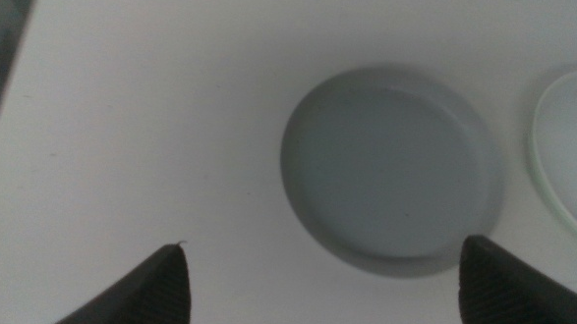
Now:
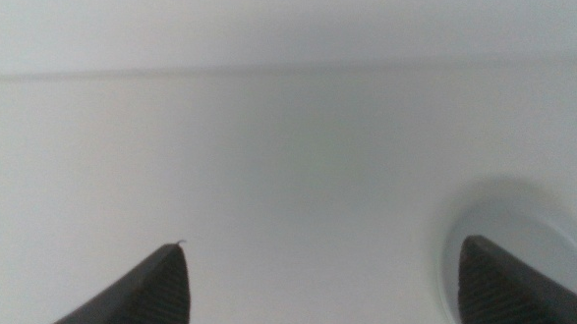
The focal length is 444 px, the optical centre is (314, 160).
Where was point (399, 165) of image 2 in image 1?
[496, 39]
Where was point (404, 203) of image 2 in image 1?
[499, 75]
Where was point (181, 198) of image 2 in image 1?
[264, 38]
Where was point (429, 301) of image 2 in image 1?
[519, 169]
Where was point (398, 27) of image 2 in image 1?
out of view
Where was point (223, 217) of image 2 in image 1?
[306, 60]
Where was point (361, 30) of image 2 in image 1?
out of view
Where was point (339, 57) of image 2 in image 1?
out of view
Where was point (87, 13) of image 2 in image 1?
out of view
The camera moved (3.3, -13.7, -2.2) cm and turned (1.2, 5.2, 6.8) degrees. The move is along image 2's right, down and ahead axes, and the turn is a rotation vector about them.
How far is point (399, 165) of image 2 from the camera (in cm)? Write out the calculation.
Same point in image 1: (496, 39)
Lens distortion: small
Without the rotation = (496, 39) rotated by (-1.2, -5.2, -6.8) degrees = (435, 35)
Shift in y = 35 − 165 = -130 px
Pixels from centre = 35 − 160 = -125 px
Depth = (focal length × move down − pixels from centre × move ahead) / shift = (444 × (-13.7) − (-125) × (-2.2)) / (-130) = (-6082.8 − 275) / (-130) = -6357.8 / (-130) = 48.9 cm
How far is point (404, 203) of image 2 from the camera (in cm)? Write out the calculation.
Same point in image 1: (499, 75)
Lens distortion: small
Without the rotation = (499, 75) rotated by (-1.2, -5.2, -6.8) degrees = (442, 69)
Shift in y = 69 − 203 = -134 px
Pixels from centre = 69 − 160 = -91 px
Depth = (focal length × move down − pixels from centre × move ahead) / shift = (444 × (-13.7) − (-91) × (-2.2)) / (-134) = (-6082.8 − 200.2) / (-134) = -6283 / (-134) = 46.9 cm
